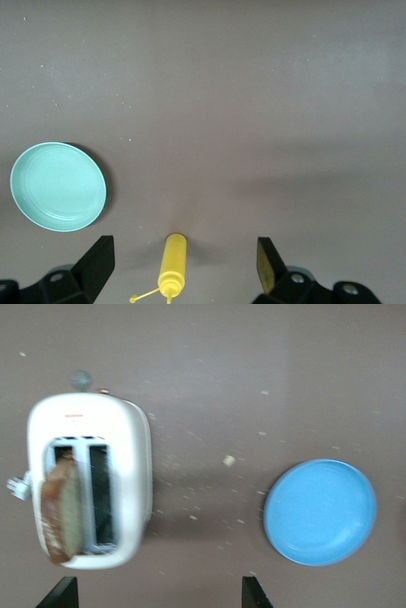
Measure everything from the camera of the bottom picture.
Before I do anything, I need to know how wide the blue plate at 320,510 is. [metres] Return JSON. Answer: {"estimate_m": 0.208}
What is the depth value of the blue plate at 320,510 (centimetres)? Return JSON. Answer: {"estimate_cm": 51.8}
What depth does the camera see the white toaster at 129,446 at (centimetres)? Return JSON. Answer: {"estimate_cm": 33.7}
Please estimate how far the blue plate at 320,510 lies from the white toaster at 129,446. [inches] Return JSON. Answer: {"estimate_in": 15.1}
